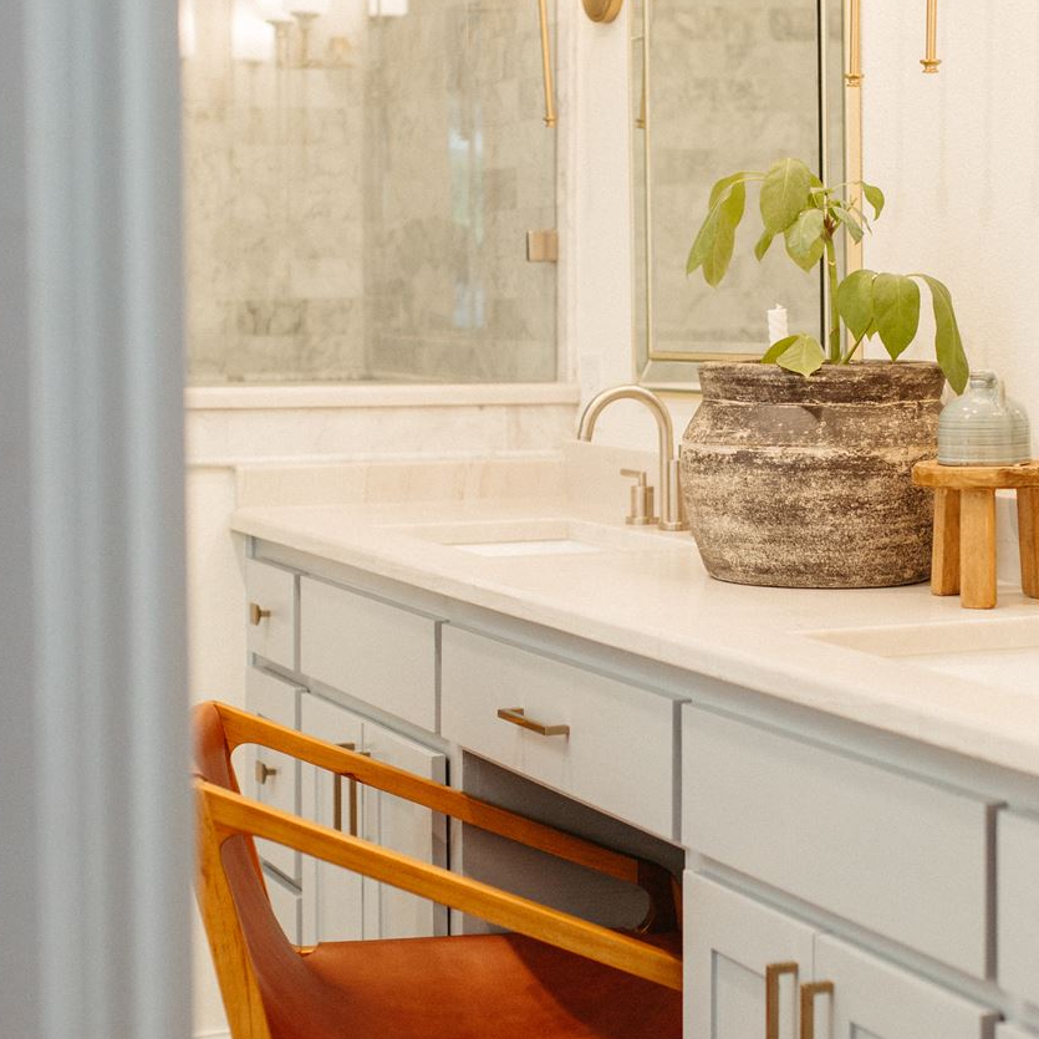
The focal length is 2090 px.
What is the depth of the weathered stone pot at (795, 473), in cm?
225.4
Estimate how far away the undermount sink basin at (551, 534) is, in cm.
304.5
